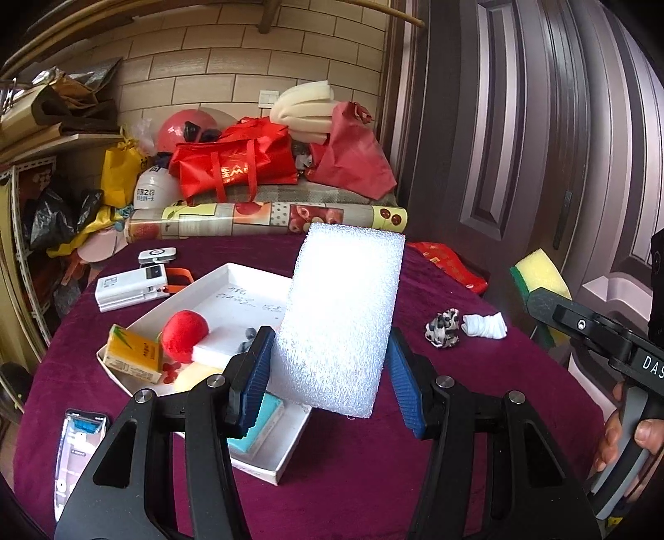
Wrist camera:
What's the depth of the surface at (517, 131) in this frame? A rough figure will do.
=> 57 cm
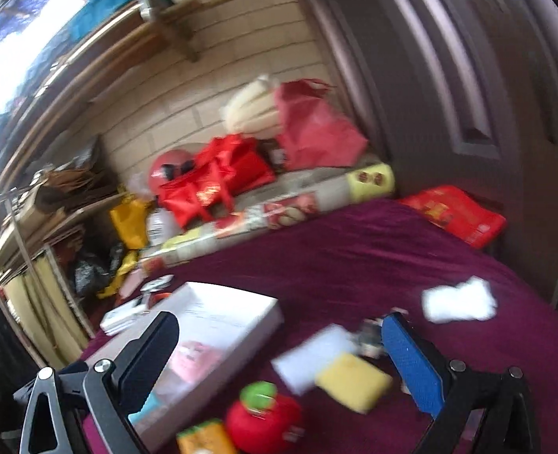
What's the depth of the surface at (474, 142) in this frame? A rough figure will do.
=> 49 cm
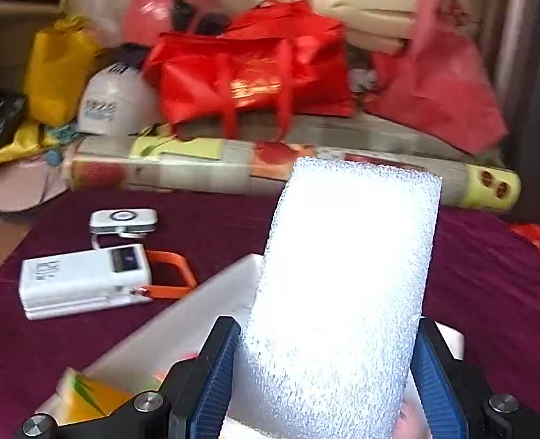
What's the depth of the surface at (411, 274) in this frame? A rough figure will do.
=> 11 cm
